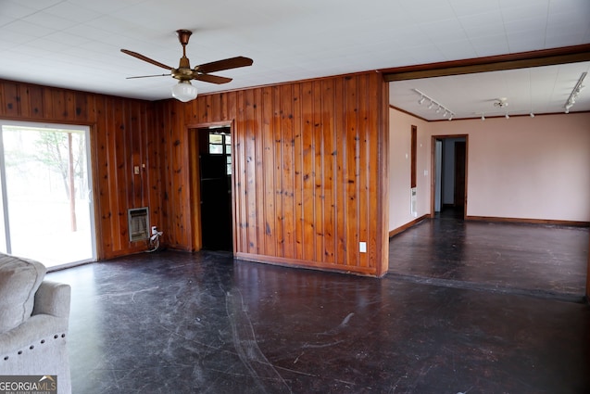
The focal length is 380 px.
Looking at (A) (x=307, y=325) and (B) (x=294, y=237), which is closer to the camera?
(A) (x=307, y=325)

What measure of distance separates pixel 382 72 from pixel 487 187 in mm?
5972

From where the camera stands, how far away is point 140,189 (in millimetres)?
6251

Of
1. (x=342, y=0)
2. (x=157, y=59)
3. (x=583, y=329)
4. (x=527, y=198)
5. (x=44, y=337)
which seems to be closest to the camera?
(x=44, y=337)

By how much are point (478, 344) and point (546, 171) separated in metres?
7.25

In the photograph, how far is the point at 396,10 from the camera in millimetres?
2794

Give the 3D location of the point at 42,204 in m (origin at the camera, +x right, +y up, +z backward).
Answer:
(-3.43, -0.10, -5.16)

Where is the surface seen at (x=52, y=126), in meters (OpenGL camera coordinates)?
(-3.29, 0.95, -5.16)

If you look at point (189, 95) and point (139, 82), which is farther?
point (139, 82)

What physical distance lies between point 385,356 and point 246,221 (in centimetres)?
334

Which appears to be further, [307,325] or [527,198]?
[527,198]

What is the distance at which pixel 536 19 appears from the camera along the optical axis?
117 inches

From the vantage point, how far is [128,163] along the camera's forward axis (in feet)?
19.9

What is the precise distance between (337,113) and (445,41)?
1.62 m

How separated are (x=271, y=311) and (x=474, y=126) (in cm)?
767

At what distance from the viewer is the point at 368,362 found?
266 centimetres

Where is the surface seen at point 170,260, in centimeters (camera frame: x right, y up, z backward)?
(-185, -95, -567)

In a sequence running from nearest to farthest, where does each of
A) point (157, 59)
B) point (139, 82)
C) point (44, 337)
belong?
point (44, 337), point (157, 59), point (139, 82)

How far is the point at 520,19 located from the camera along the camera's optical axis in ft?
9.78

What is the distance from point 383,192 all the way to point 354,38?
1918mm

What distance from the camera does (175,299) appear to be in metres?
3.98

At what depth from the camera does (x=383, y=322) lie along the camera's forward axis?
3.34 meters

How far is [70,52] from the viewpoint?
3.67 m
